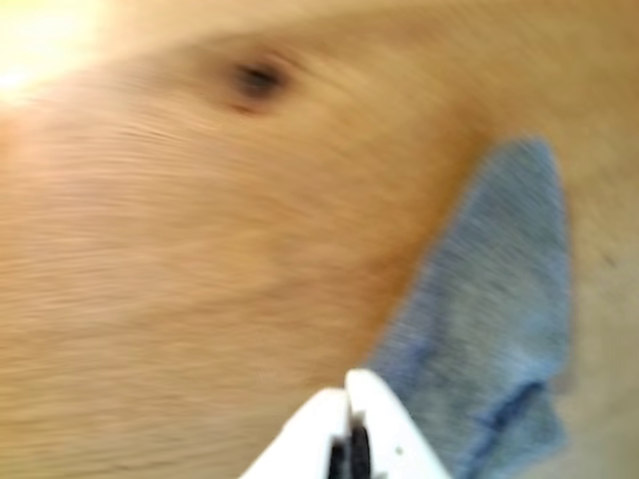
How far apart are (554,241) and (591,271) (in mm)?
36

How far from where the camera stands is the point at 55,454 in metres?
0.13

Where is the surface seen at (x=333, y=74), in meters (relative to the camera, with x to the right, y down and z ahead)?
(0.008, -0.052, 0.150)

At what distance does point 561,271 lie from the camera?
169 mm

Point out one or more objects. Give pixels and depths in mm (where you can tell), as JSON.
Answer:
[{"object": "cloth", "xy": [488, 330]}, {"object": "dark knot", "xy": [259, 77], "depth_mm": 147}, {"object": "table", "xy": [201, 299], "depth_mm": 144}]

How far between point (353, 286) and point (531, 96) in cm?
11.2

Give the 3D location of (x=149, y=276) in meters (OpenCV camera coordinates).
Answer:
(-0.053, 0.016, 0.141)

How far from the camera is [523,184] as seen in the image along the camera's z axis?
166 mm

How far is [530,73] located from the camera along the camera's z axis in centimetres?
16.8

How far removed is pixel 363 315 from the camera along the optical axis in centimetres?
15.5

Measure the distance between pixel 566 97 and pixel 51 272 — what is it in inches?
8.74

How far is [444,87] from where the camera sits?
0.522 feet

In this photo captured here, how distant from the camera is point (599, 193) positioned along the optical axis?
180mm

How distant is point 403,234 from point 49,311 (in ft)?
0.42

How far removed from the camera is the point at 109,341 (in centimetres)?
13.7
